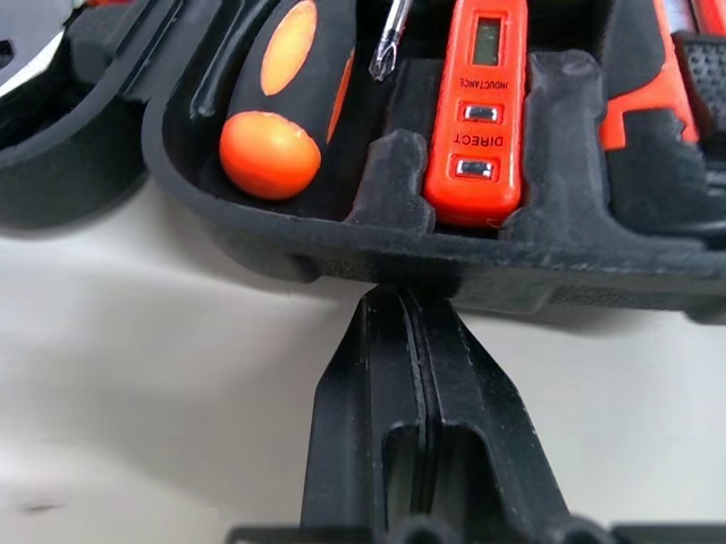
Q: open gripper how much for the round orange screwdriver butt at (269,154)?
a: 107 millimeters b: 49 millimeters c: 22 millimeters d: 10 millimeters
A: c
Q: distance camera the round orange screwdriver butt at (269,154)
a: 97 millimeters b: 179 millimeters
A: a
